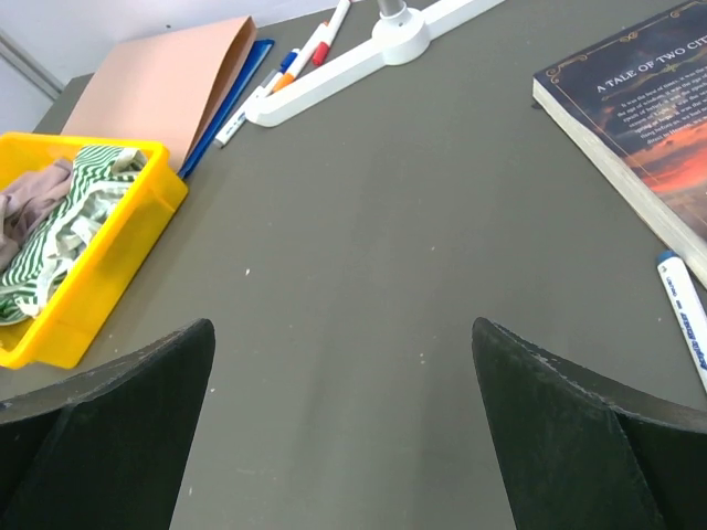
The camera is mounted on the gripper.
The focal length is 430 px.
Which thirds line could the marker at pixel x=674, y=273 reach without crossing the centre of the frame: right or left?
right
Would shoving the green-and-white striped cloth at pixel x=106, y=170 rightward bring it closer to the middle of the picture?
yes
